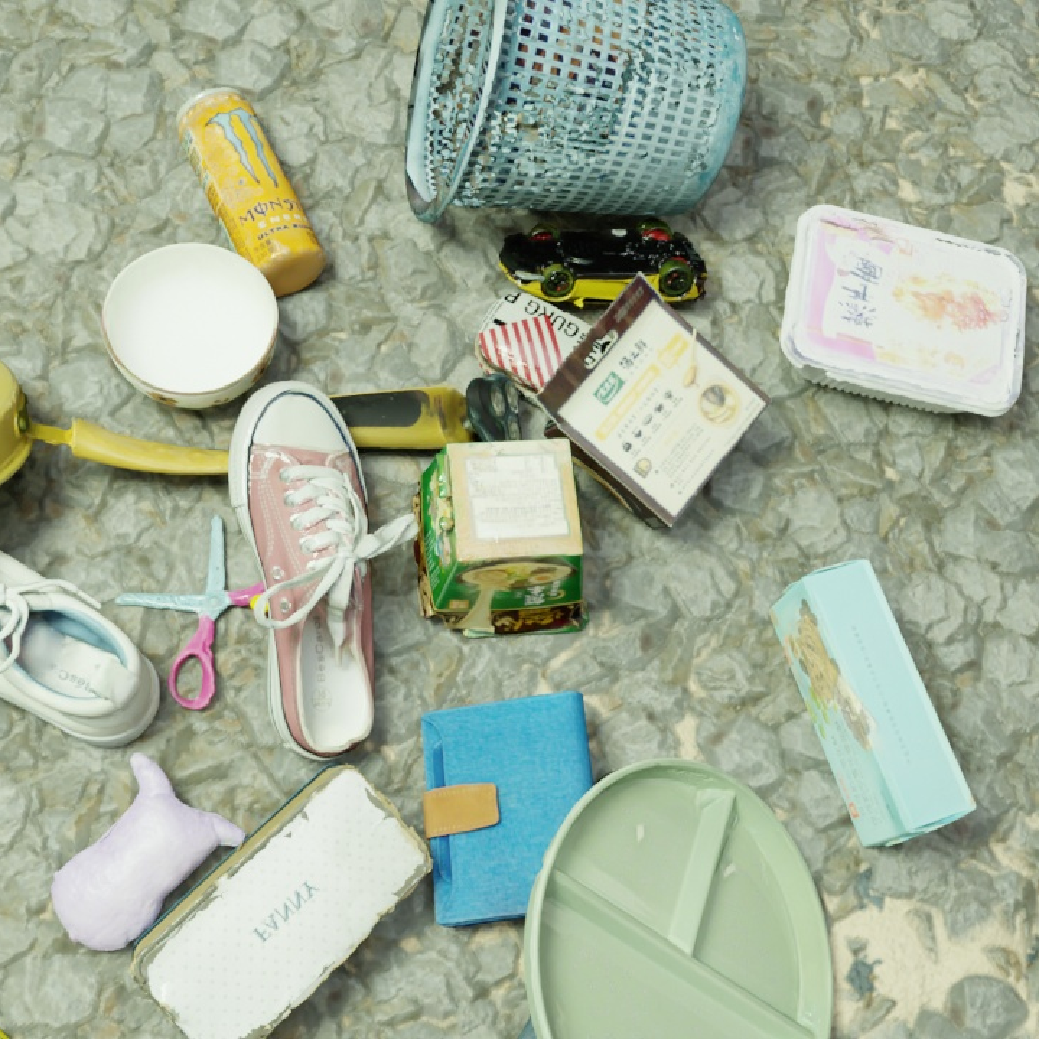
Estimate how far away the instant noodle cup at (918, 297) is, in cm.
96.4
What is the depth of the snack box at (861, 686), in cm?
85.2
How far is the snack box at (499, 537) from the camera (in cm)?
84.7
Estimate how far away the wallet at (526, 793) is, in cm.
80.7
